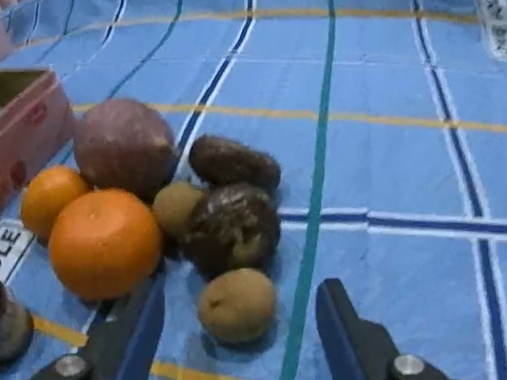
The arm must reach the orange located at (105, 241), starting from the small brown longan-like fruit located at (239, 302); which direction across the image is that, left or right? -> left
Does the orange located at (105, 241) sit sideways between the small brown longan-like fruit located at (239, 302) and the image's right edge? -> no
